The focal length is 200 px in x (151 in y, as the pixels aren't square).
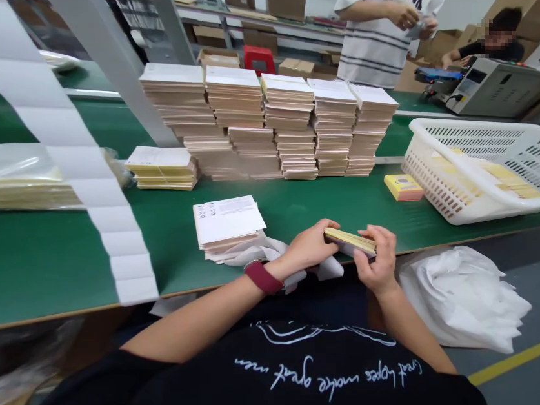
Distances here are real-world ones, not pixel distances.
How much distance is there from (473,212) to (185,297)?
1.940ft

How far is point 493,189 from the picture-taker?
0.247 meters

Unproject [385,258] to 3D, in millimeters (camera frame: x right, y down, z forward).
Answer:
(165, 110, 260)

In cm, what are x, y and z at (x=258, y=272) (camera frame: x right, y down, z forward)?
(-1.4, 12.2, 27.8)

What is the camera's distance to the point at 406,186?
0.436m

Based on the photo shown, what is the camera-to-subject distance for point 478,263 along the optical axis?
0.324 m

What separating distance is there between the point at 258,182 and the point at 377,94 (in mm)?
337

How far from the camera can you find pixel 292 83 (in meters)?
0.358

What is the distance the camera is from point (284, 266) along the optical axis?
27.4cm

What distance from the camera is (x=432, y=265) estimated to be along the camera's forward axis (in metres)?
0.350

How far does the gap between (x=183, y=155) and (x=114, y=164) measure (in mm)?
117

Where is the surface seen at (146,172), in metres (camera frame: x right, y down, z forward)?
(-0.207, -0.067, 0.453)

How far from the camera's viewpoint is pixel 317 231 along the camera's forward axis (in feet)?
1.013

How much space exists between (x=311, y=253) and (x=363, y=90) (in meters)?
0.388

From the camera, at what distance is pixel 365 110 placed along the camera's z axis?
33.9 cm

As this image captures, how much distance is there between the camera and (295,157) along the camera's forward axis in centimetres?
44.2
